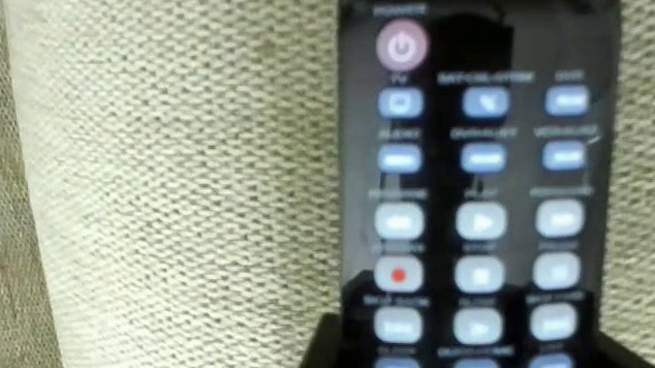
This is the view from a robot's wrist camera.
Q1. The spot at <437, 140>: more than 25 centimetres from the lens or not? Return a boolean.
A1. False

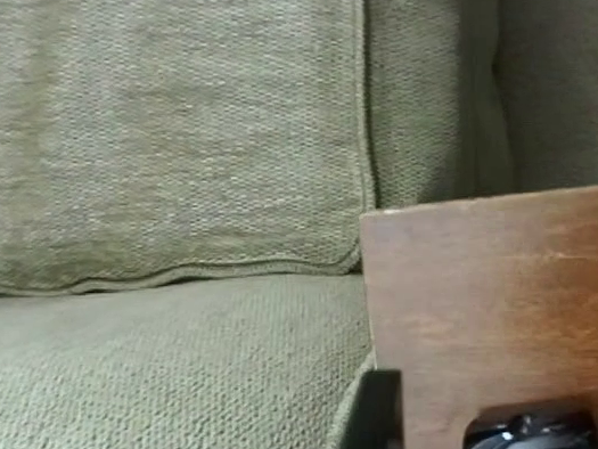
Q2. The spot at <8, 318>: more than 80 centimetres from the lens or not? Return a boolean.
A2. False

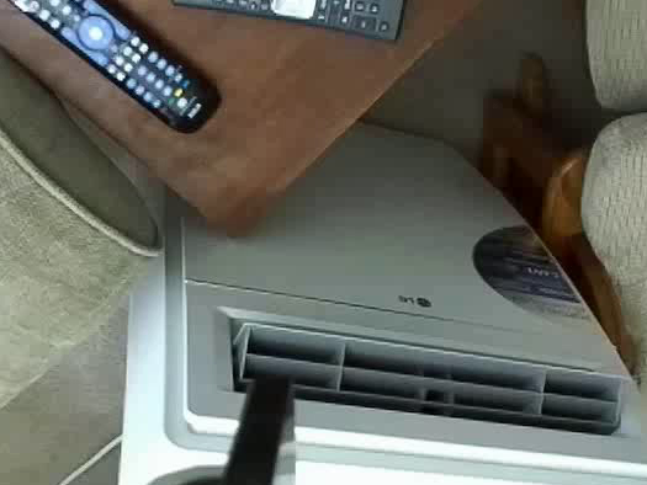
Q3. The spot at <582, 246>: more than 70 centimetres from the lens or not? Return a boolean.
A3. True

